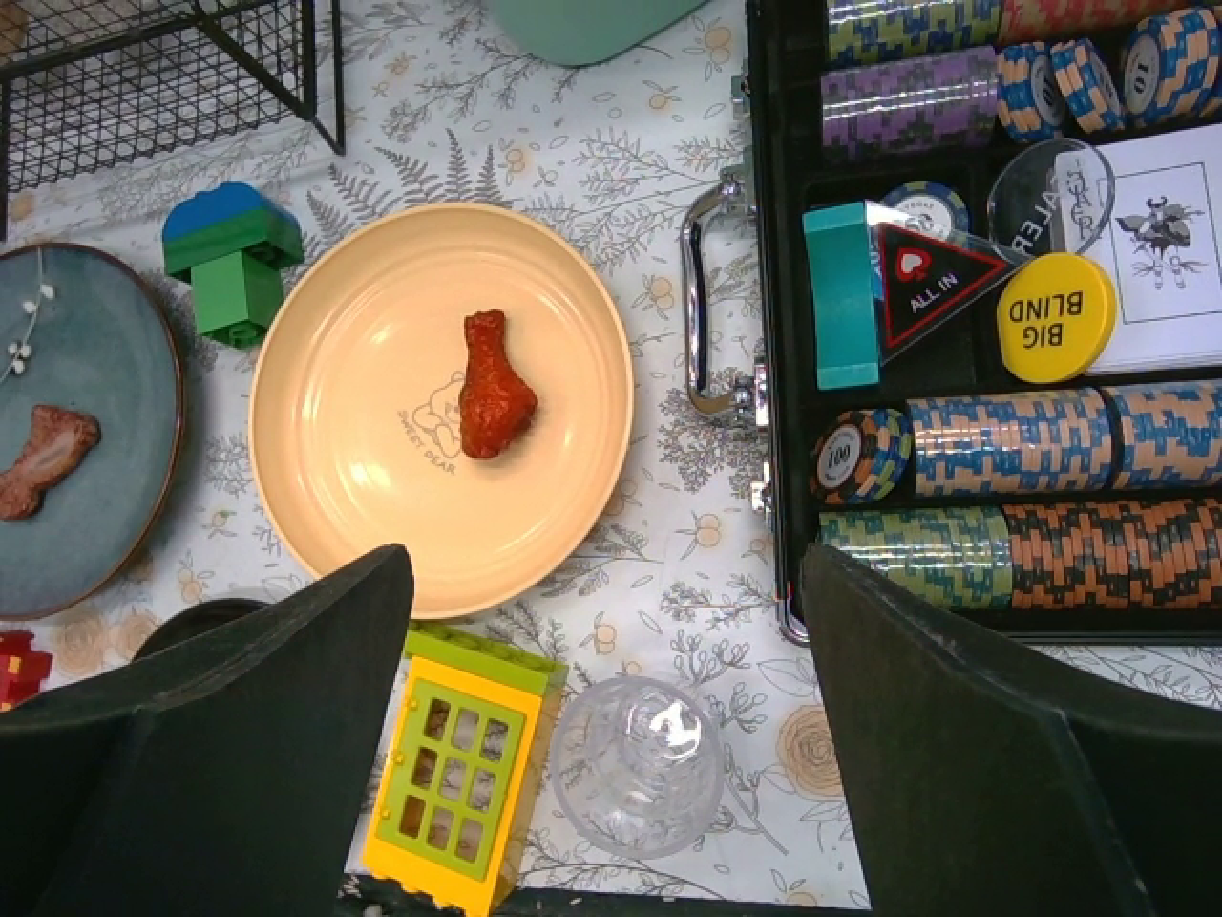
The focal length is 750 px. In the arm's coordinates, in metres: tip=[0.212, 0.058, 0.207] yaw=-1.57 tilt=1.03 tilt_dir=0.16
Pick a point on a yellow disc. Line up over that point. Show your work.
Yellow disc: pixel (1058, 304)
Going straight down, the gripper lands at: (719, 566)
Error right in the image ~ 0.135 m
Error up in the image ~ 0.099 m
Image right, in the arm's axes = (cos(yaw), sin(yaw)) = (cos(-1.57), sin(-1.57)) = (0.001, -1.000)
Image up, in the arm's axes = (-sin(yaw), cos(yaw)) = (1.000, 0.001)
Move = error right * image right + error up * image up = 0.135 * (0.001, -1.000) + 0.099 * (1.000, 0.001) = (0.099, -0.135) m
Goal = tip + move = (0.212, 0.058) + (0.099, -0.135) = (0.311, -0.077) m
Distance to move = sqrt(0.099**2 + (-0.135)**2) = 0.167 m
Lined up before the move (within 0.02 m)? 0.167 >= 0.02, so no
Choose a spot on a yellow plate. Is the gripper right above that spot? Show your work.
Yellow plate: pixel (358, 459)
Going straight down, the gripper lands at: (719, 566)
Error right in the image ~ -0.182 m
Error up in the image ~ 0.053 m
Image right, in the arm's axes = (cos(yaw), sin(yaw)) = (cos(-1.57), sin(-1.57)) = (0.001, -1.000)
Image up, in the arm's axes = (-sin(yaw), cos(yaw)) = (1.000, 0.001)
Move = error right * image right + error up * image up = -0.182 * (0.001, -1.000) + 0.053 * (1.000, 0.001) = (0.053, 0.182) m
Goal = tip + move = (0.212, 0.058) + (0.053, 0.182) = (0.265, 0.240) m
Distance to move = sqrt(0.053**2 + 0.182**2) = 0.190 m
Lined up (within 0.02 m)? 0.190 >= 0.02, so no
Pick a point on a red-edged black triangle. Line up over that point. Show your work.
Red-edged black triangle: pixel (930, 276)
Going straight down, the gripper lands at: (719, 566)
Error right in the image ~ 0.092 m
Error up in the image ~ 0.120 m
Image right, in the arm's axes = (cos(yaw), sin(yaw)) = (cos(-1.57), sin(-1.57)) = (0.001, -1.000)
Image up, in the arm's axes = (-sin(yaw), cos(yaw)) = (1.000, 0.001)
Move = error right * image right + error up * image up = 0.092 * (0.001, -1.000) + 0.120 * (1.000, 0.001) = (0.120, -0.092) m
Goal = tip + move = (0.212, 0.058) + (0.120, -0.092) = (0.332, -0.034) m
Distance to move = sqrt(0.120**2 + (-0.092)**2) = 0.151 m
Lined up before the move (within 0.02 m)? 0.151 >= 0.02, so no
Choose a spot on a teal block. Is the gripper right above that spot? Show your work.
Teal block: pixel (239, 291)
Going straight down, the gripper lands at: (719, 566)
Error right in the image ~ -0.239 m
Error up in the image ~ 0.138 m
Image right, in the arm's axes = (cos(yaw), sin(yaw)) = (cos(-1.57), sin(-1.57)) = (0.001, -1.000)
Image up, in the arm's axes = (-sin(yaw), cos(yaw)) = (1.000, 0.001)
Move = error right * image right + error up * image up = -0.239 * (0.001, -1.000) + 0.138 * (1.000, 0.001) = (0.138, 0.239) m
Goal = tip + move = (0.212, 0.058) + (0.138, 0.239) = (0.350, 0.297) m
Distance to move = sqrt(0.138**2 + 0.239**2) = 0.276 m
Lined up (within 0.02 m)? 0.276 >= 0.02, so no
